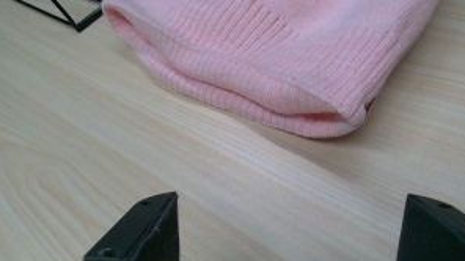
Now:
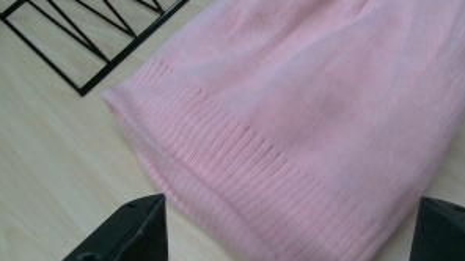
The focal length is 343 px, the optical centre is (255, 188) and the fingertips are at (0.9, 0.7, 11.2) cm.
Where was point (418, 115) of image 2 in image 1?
out of view
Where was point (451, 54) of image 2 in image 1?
out of view
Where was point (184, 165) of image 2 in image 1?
[192, 44]
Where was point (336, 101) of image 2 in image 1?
out of view
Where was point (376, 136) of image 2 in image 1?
out of view
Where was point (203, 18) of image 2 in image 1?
out of view
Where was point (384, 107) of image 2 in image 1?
out of view
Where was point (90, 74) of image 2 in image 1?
[83, 14]
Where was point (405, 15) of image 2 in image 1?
out of view
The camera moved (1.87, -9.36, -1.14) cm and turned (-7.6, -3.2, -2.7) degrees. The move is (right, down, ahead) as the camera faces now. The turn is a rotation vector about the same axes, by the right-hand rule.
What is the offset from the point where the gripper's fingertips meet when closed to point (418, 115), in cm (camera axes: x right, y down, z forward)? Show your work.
Same point in image 1: out of view, so can't triangulate
Depth ≈ 16.5 cm
Right of the camera = (x - centre x) × depth / focal length = (418 - 255) × 16.5 / 343 = 7.8 cm
Down from the camera = (y - centre y) × depth / focal length = (115 - 188) × 16.5 / 343 = -3.5 cm
Offset = (right, down, depth) - fingertips = (7.8, -3.5, 16.5) - (0.9, 0.7, 11.2) = (6.9, -4.2, 5.3) cm
Between the fingers? no
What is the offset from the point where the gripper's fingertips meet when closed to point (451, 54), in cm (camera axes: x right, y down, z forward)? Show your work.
Same point in image 1: out of view, so can't triangulate
Depth ≈ 17.1 cm
Right of the camera ≈ 9.9 cm
Down from the camera ≈ -6.8 cm
Offset = (right, down, depth) - fingertips = (9.9, -6.8, 17.1) - (0.9, 0.7, 11.2) = (9.0, -7.5, 5.9) cm
Between the fingers? no
